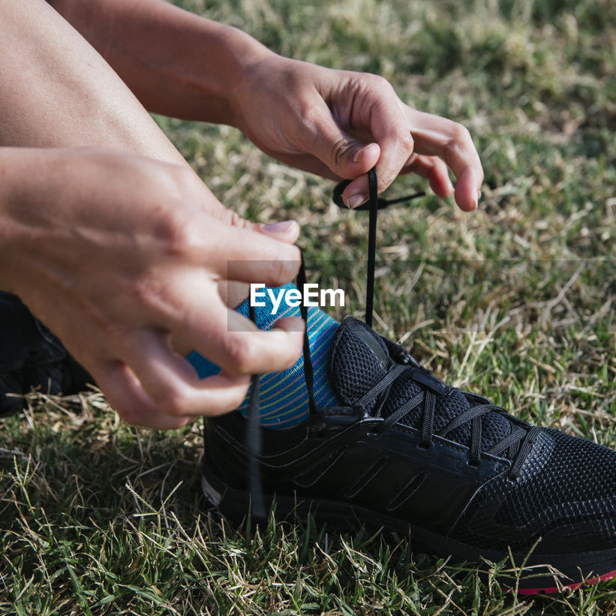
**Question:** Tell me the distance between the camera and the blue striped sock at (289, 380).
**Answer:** 56.2 cm

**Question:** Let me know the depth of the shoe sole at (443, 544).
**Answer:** 55.7 cm

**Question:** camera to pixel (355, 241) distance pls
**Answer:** 78.7 cm

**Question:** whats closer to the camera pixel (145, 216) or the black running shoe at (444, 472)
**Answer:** pixel (145, 216)

